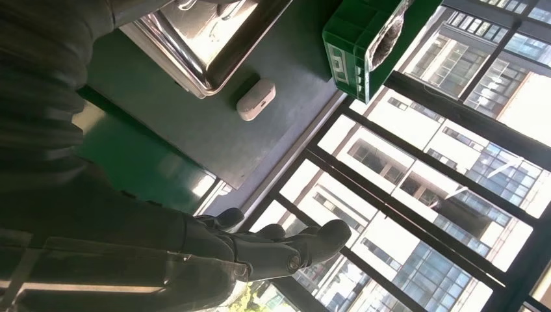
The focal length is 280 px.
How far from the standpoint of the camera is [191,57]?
0.252m

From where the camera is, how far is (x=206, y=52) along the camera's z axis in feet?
0.878

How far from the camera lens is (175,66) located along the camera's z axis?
9.63 inches
